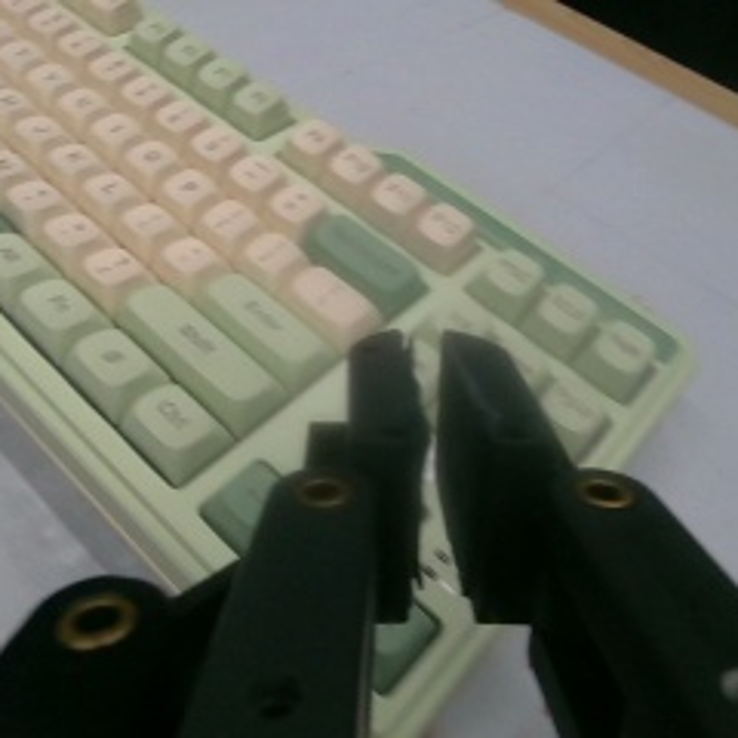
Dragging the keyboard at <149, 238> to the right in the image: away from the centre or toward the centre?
toward the centre

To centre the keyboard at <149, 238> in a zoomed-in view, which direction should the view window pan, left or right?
left

